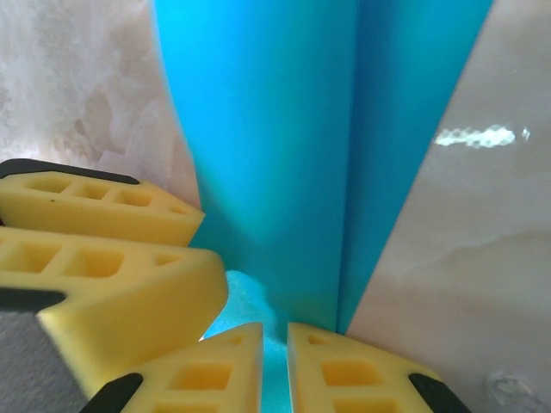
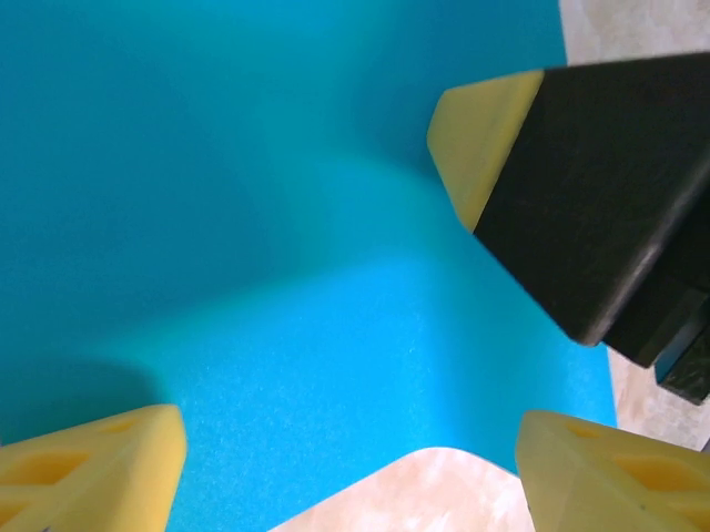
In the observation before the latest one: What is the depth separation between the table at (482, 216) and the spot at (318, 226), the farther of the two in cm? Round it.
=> Around 2 cm deeper.
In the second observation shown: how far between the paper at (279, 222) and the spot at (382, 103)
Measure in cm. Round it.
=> Straight line: 5 cm.
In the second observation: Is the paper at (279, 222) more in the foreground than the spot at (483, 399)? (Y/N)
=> Y
